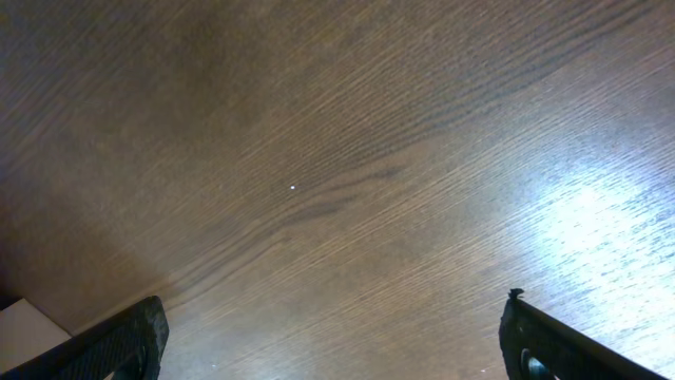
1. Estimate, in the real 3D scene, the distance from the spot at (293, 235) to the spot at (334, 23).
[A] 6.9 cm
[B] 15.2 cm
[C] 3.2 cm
B
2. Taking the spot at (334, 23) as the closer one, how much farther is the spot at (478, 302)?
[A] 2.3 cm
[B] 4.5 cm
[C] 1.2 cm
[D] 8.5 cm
B
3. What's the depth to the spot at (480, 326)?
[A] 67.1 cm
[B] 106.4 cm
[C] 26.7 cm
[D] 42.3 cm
C
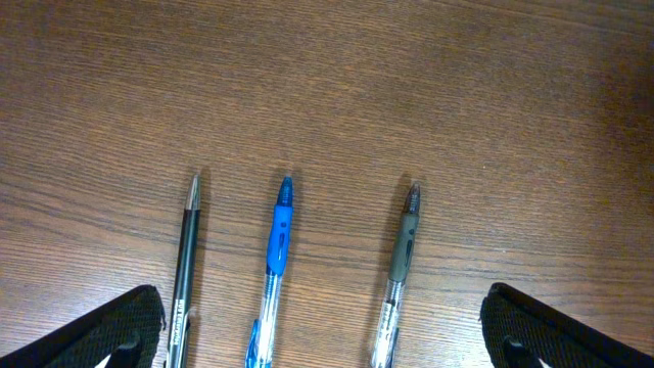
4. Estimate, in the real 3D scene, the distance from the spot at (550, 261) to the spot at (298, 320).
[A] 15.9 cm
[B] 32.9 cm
A
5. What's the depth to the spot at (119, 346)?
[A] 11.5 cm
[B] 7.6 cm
B
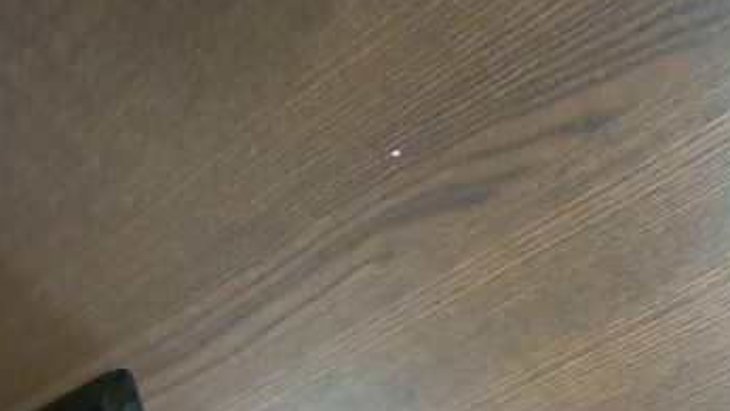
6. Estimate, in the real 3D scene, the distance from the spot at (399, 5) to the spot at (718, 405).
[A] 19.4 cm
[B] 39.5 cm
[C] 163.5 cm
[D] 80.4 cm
A
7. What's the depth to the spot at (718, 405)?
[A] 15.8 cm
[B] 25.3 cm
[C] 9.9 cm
B
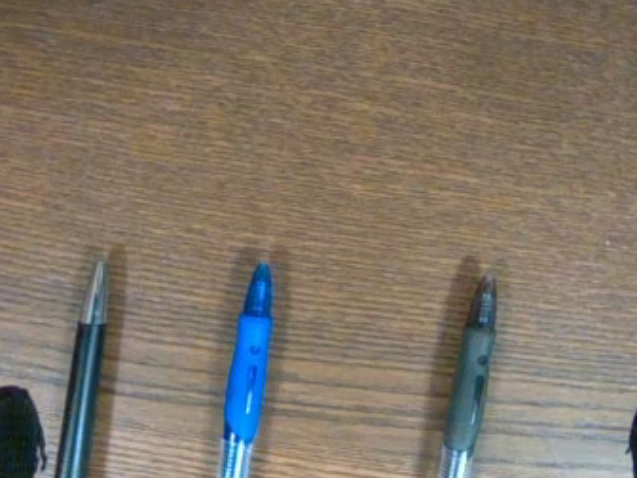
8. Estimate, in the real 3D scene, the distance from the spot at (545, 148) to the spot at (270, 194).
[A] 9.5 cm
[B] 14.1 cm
A
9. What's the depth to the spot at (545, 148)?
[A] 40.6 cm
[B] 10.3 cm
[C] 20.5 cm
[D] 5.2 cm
C
